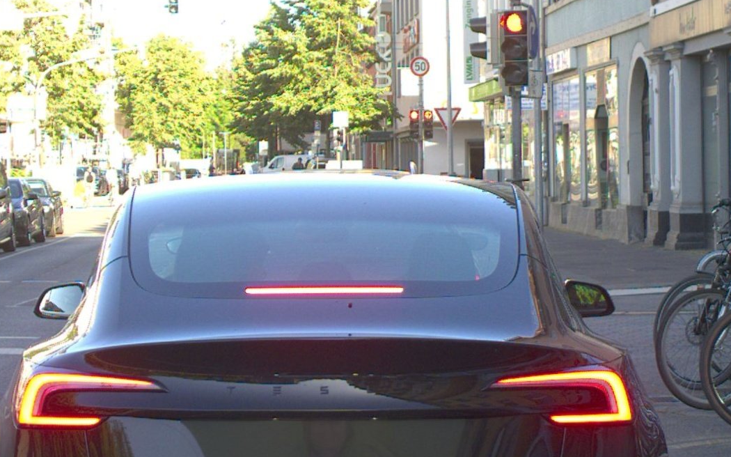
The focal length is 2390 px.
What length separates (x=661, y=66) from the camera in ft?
139

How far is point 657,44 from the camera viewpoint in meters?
41.9

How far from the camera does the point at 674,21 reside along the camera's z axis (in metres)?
39.8

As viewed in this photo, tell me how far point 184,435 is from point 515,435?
0.79m

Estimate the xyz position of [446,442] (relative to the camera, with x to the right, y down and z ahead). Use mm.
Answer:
(193, 506, 5692)

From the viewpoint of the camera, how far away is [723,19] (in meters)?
35.1

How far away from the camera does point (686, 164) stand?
39163 millimetres

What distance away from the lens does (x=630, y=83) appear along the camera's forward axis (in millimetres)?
45938

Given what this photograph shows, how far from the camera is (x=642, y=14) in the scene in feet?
142

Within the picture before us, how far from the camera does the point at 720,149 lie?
3735 cm

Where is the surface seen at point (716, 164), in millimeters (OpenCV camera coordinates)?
(5472, -990, 37343)

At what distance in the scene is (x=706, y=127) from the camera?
123ft

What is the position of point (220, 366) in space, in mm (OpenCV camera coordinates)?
(-347, 325, 5693)
